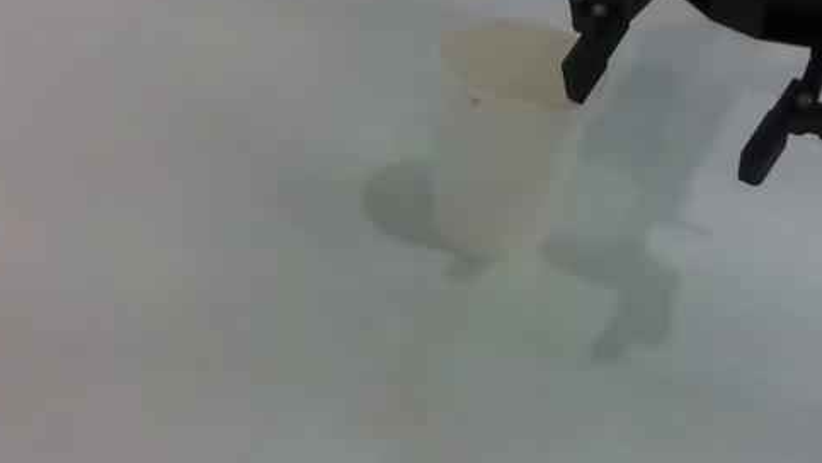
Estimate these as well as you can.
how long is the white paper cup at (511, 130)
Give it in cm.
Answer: 9.7
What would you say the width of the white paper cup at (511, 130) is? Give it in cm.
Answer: 5.8
